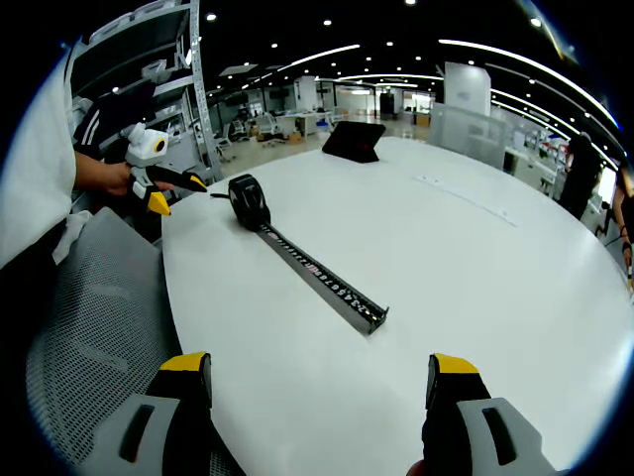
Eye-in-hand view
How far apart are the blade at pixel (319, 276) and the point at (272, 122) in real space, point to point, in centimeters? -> About 508.1 centimetres
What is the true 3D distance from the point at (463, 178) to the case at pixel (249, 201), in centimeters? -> About 55.6 centimetres
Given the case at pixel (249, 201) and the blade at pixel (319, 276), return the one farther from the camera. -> The case
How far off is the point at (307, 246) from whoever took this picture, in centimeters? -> About 29.7 centimetres
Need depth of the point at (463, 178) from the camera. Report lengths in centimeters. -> About 47.0 centimetres
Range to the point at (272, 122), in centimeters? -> About 414.5 centimetres
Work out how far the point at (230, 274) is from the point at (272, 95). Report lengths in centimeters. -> About 673.7 centimetres
